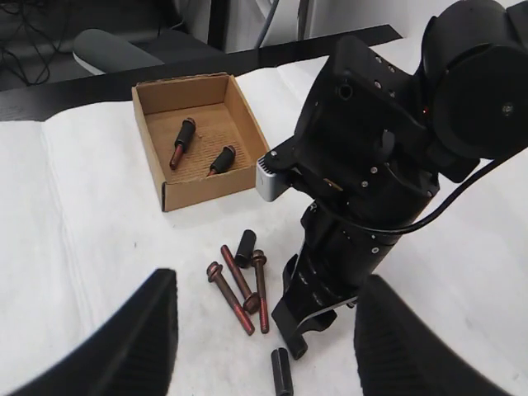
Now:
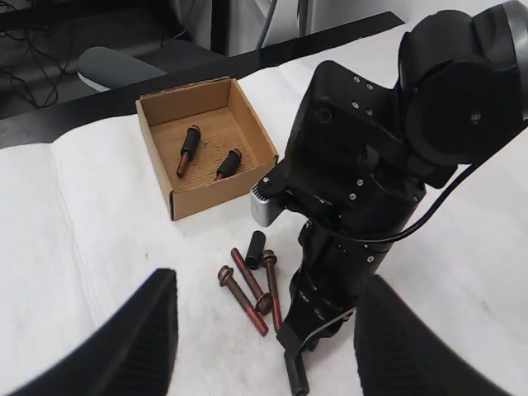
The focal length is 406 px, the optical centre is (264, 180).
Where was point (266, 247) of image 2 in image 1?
[256, 247]
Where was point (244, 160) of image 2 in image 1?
[238, 158]
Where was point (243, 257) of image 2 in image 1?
[233, 255]
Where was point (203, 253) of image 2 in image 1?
[192, 247]
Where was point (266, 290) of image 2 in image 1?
[255, 290]
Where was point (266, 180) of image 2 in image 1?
moved
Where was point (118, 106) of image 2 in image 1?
[113, 90]
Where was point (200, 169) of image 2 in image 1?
[193, 162]
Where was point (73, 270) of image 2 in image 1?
[58, 254]
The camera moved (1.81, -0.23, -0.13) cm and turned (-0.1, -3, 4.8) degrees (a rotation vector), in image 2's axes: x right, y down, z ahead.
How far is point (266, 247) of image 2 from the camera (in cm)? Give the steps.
Same point in image 1: (256, 247)
Lens distortion: small
Corrected for the turn = (256, 247) rotated by (0.1, 3, -4.8) degrees = (283, 246)
Shift in x = 283 − 266 = 17 px
Pixels from centre = 283 − 264 = 19 px
Depth = (focal length × move right − pixels from centre × move ahead) / shift = (406 × 1.81 − 19 × (-0.13)) / 17 = (734.86 − (-2.47)) / 17 = 737.33 / 17 = 43.4 cm
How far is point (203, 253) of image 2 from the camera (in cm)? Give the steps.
Same point in image 1: (192, 247)
Lens distortion: small
Corrected for the turn = (192, 247) rotated by (0.1, 3, -4.8) degrees = (220, 251)
Shift in x = 220 − 203 = 17 px
Pixels from centre = 220 − 264 = -44 px
Depth = (focal length × move right − pixels from centre × move ahead) / shift = (406 × 1.81 − (-44) × (-0.13)) / 17 = (734.86 − 5.72) / 17 = 729.14 / 17 = 42.9 cm
